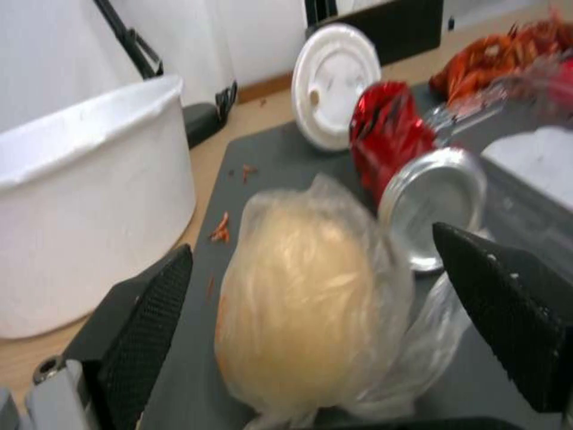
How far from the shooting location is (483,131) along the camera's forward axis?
248mm

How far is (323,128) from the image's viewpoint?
281mm

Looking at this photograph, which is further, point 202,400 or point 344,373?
point 202,400

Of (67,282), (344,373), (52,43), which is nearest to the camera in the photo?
(344,373)

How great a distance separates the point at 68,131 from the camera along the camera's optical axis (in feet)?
1.087

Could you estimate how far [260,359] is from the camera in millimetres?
109

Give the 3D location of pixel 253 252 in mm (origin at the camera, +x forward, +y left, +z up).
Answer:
(119, 13, -11)

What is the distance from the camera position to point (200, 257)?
0.233 m

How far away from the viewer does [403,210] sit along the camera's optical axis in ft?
0.474

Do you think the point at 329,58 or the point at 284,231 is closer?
the point at 284,231

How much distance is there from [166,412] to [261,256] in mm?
85

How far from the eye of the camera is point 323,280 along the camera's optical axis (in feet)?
0.364

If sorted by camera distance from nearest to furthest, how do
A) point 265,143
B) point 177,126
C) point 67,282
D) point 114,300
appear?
point 114,300 → point 67,282 → point 177,126 → point 265,143

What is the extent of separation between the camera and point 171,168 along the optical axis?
23.9 cm

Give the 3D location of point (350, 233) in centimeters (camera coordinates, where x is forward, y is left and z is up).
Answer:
(12.3, -2.8, -0.5)

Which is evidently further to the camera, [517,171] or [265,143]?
[265,143]

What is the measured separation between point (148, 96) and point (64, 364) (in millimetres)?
309

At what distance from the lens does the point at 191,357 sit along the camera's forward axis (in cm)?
16.6

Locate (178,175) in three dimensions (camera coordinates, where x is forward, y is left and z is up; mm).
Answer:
(250, 92, 27)

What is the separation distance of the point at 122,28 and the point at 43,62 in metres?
0.240

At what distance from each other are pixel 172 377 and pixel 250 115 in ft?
1.297

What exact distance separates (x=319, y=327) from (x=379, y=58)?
498mm

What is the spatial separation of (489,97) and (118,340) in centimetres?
32.5
